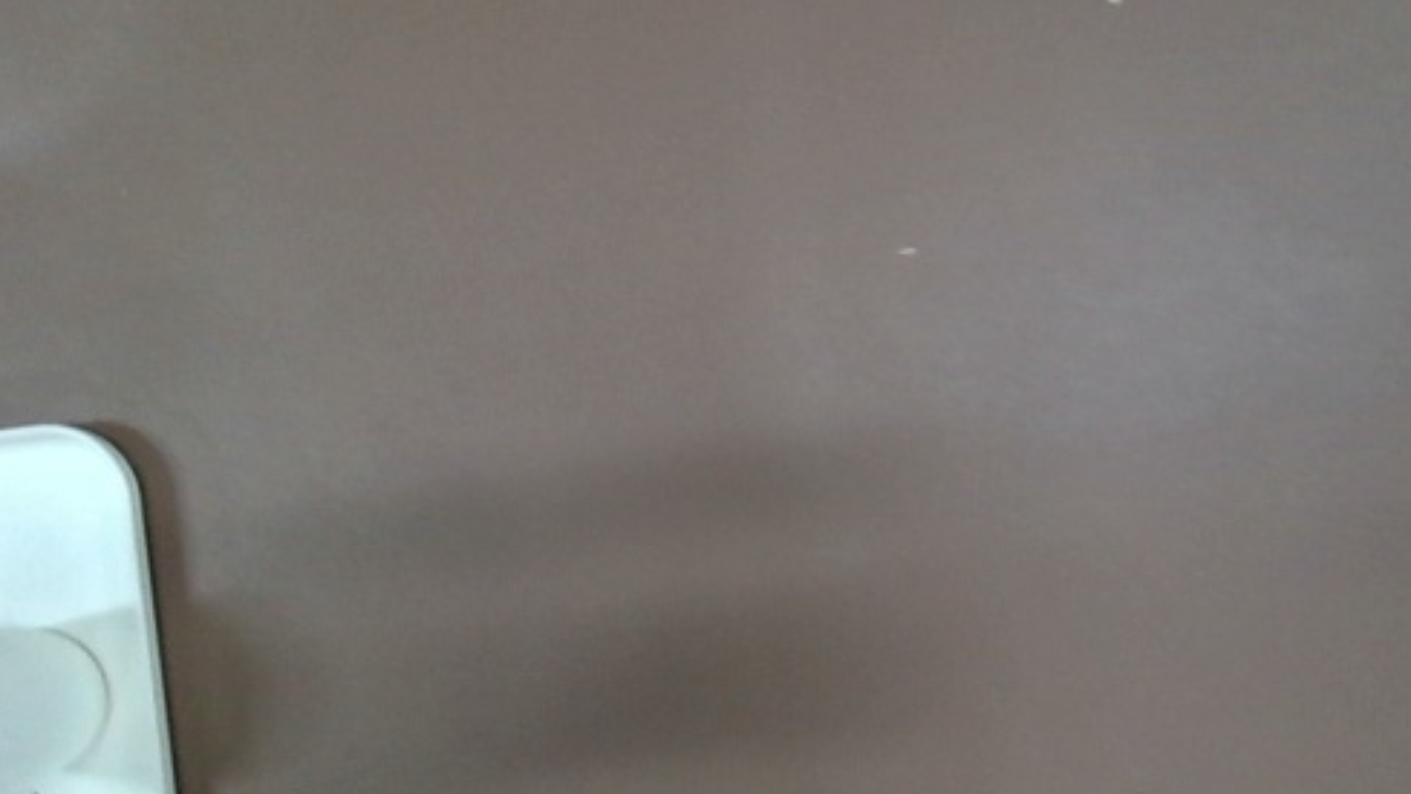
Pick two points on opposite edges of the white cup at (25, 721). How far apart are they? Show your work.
Physical size ≈ 6.0 cm
Opposite edges: (25, 630), (25, 792)
Apparent size = 792 - 630 = 162 px
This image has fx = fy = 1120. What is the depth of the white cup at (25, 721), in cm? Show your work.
Distance from the camera = focal length * physical size / apparent size = 1120 * 6.0 / 162 = 41.5 cm
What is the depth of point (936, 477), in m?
0.436
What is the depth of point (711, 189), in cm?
43.8
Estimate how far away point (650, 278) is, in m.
0.440
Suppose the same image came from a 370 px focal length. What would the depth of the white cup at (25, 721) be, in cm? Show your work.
Distance from the camera = focal length * physical size / apparent size = 370 * 6.0 / 162 = 13.7 cm
